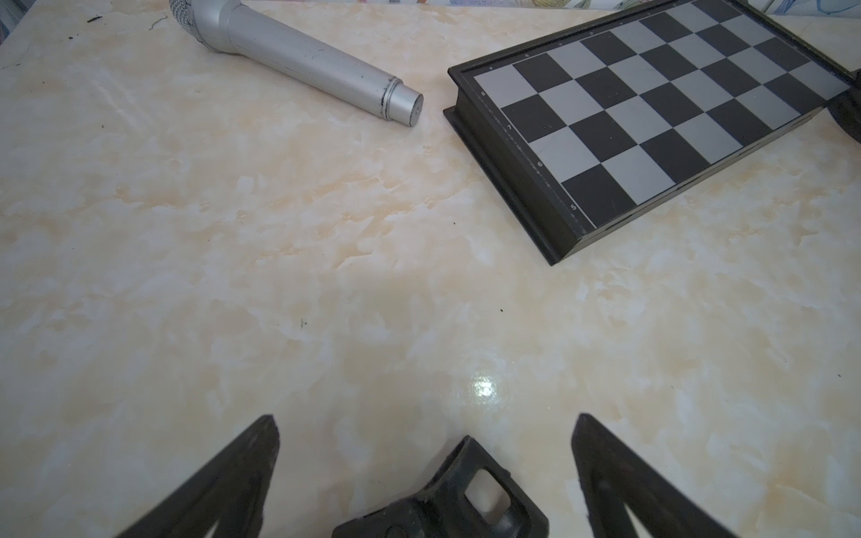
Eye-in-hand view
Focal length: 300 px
[request] When packing items in order from the camera's right side to its left side, would the gripper be packed after the silver microphone?
[reply] No.
[request] Sorting detections by x ascending, would the checkered board at (623, 107) come after or before an object sitting exactly at the image centre?
[reply] After.
[request] If the camera wanted to lean toward the silver microphone, which way would it lean, left or right?
[reply] Left.
